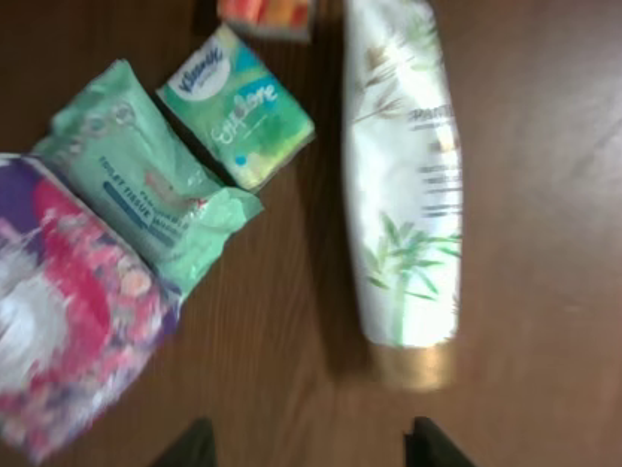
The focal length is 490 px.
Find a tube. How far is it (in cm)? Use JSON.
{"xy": [401, 139], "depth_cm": 24.3}
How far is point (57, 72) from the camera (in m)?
0.292
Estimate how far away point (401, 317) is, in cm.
25.6
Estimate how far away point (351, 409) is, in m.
0.312
